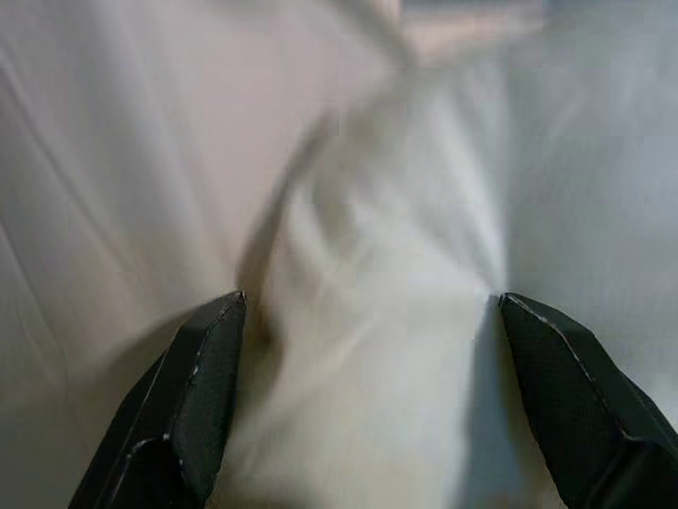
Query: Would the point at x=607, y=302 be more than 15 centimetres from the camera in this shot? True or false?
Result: false
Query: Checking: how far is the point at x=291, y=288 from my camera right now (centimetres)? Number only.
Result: 9.7
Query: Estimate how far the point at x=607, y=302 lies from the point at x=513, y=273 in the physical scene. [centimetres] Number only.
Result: 2.2
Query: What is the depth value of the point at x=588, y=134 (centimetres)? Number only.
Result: 10.9
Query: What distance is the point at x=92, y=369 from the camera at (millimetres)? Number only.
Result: 108
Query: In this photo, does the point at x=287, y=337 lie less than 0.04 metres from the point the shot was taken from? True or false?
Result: false
